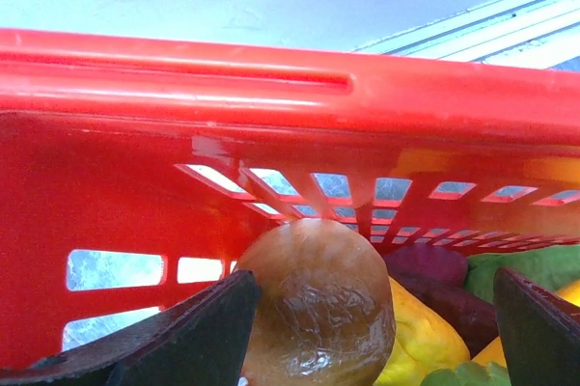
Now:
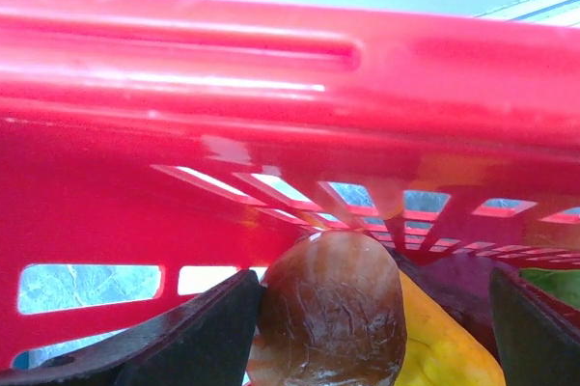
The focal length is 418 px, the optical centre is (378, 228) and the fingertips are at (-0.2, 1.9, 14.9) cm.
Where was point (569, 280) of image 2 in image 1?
[516, 261]
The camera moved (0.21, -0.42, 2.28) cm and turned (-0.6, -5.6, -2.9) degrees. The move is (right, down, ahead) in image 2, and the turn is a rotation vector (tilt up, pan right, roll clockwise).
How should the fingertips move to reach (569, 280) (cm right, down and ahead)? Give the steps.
In image 1: (516, 261)
Lens distortion: small, but there's too little parallax to triangulate reliably
Estimated depth ≈ 24.2 cm
Right of the camera = (x − centre x) × depth / focal length = (569 − 378) × 24.2 / 418 = 11.1 cm
Down from the camera = (y − centre y) × depth / focal length = (280 − 228) × 24.2 / 418 = 3.0 cm
Offset = (right, down, depth) − fingertips = (11.1, 3.0, 24.2) − (-0.2, 1.9, 14.9) = (11.3, 1.1, 9.3) cm
Would closing now pinch that exact spot? no
